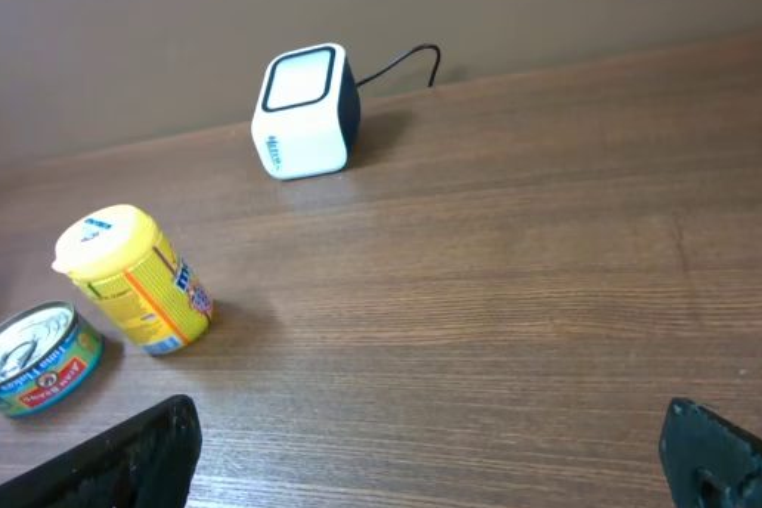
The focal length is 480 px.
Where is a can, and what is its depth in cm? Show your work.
Pixel: (118, 260)
Endpoints: (78, 220), (201, 334)
Apparent size = sqrt((201 - 78)^2 + (334 - 220)^2) = 168 px
Actual size ≈ 10.2 cm
Distance from the camera = focal length * actual size / apparent size = 480 * 10.2 / 168 = 29.1 cm
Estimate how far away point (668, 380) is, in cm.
22.7
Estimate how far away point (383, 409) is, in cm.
25.2
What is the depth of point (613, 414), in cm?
22.1
